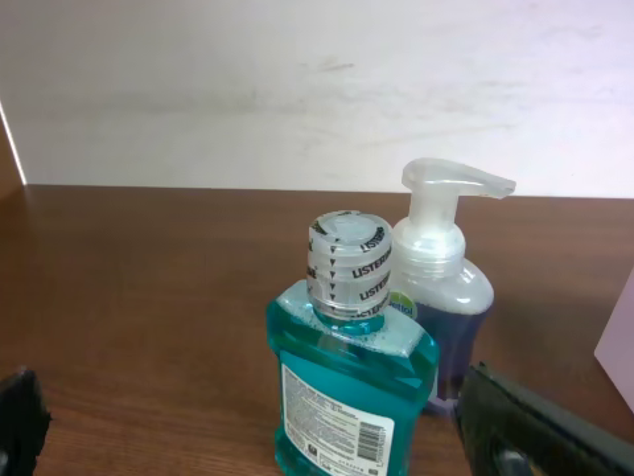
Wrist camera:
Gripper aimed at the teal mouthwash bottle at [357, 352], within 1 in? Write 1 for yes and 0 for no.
0

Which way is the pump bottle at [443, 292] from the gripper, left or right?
Right

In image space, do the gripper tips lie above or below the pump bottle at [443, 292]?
Below

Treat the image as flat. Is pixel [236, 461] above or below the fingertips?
Below

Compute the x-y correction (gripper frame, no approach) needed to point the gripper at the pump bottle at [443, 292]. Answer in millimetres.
105 mm to the right, 59 mm down

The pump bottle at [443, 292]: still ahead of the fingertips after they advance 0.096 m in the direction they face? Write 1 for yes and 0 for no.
1

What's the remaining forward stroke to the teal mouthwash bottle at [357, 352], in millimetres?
60 mm

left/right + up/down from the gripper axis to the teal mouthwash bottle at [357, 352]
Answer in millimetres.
41 mm to the right, 41 mm down

